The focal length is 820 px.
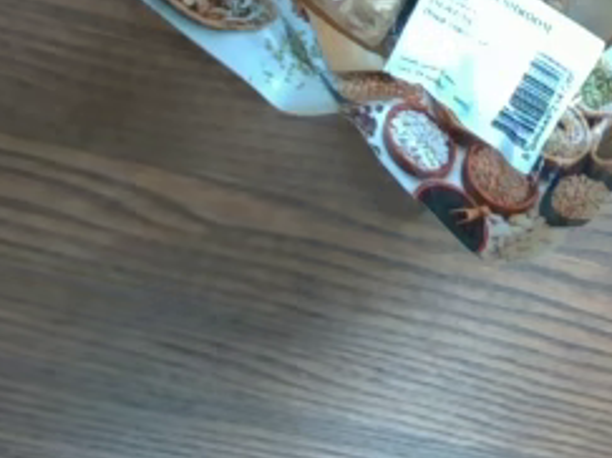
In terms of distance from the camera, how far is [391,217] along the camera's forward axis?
10.34 inches

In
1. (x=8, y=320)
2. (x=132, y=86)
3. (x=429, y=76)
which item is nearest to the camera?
(x=429, y=76)

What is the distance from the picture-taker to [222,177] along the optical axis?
0.864ft

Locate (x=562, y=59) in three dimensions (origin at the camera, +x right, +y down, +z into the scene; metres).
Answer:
(0.065, -0.043, 0.201)

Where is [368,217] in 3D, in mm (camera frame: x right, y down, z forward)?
(21, -4, 263)

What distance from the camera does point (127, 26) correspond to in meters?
0.254

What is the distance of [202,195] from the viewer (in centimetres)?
26.5

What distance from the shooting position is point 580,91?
0.205 meters

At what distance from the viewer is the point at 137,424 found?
28.6 centimetres

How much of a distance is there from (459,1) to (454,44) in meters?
0.010

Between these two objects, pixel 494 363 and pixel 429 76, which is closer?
pixel 429 76

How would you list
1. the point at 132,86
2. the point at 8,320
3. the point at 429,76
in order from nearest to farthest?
the point at 429,76, the point at 132,86, the point at 8,320

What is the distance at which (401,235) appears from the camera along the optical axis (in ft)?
0.866

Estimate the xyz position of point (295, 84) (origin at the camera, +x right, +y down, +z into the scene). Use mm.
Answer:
(-2, -38, 222)

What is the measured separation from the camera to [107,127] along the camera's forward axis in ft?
0.860

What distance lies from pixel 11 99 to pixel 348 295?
0.383ft

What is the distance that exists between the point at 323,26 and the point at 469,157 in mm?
50

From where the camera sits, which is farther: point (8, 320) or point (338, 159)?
point (8, 320)

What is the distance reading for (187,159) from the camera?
26.3 cm

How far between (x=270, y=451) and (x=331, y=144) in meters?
0.108

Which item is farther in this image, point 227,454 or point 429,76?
point 227,454

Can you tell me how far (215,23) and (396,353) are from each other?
0.120 meters

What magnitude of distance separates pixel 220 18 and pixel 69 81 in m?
0.060
